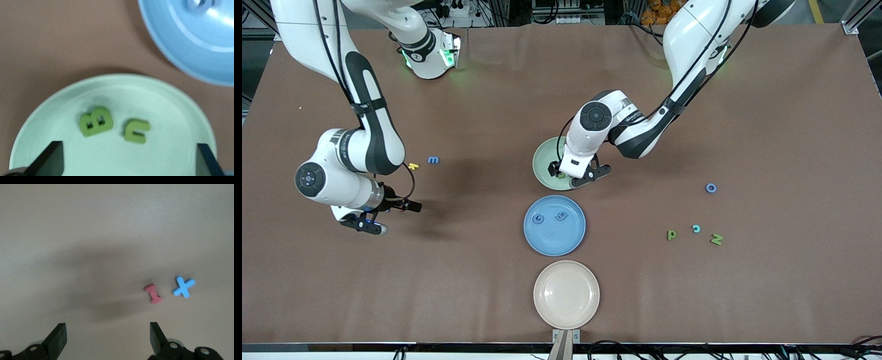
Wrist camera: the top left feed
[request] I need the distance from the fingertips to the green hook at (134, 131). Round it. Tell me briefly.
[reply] 7 cm away.
